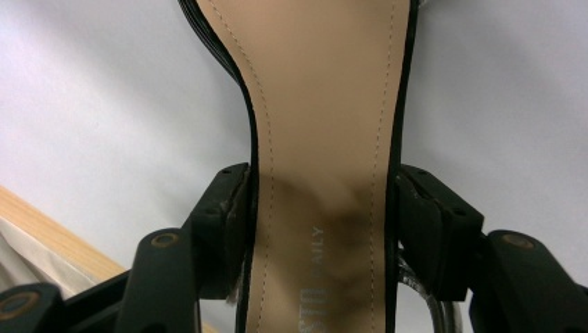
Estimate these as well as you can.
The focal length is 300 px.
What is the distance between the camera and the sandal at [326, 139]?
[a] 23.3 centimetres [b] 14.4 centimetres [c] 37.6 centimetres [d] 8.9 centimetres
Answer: d
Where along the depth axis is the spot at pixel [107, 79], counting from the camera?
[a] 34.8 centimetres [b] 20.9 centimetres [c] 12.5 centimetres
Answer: c
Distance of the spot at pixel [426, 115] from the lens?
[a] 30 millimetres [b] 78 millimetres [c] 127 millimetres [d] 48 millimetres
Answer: c
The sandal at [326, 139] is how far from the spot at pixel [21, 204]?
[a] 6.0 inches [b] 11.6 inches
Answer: a
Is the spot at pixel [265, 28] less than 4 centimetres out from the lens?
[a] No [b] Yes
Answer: a
